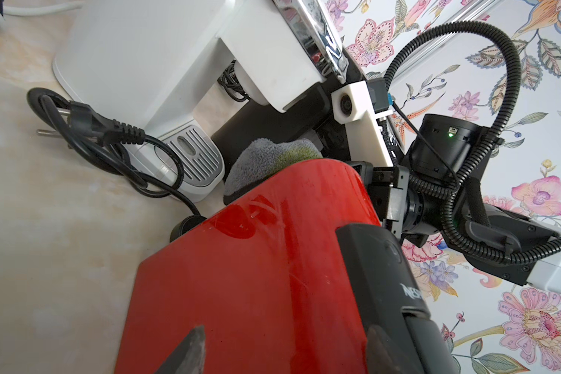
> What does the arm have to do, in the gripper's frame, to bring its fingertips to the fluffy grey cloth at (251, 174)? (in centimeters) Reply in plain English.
2.8 centimeters to the left, 1.5 centimeters up and 12.4 centimeters forward from the fingertips.
